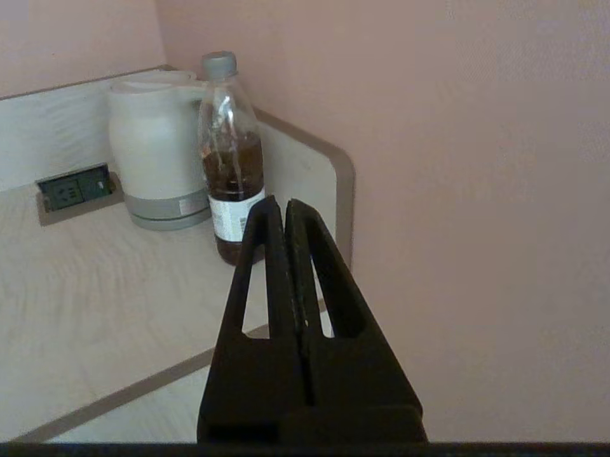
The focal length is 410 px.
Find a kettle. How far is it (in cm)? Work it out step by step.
Position in the image: (154, 97)
Opposite edges: (154, 70), (162, 230)
Size in the image = √((162 - 154)² + (230 - 70)²) = 160 px
True size ≈ 20.3 cm
Depth = focal length × true size / size in the image = 410 × 20.3 / 160 = 52.0 cm
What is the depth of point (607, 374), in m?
0.233
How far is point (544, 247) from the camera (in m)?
0.240
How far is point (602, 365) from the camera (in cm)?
23.3
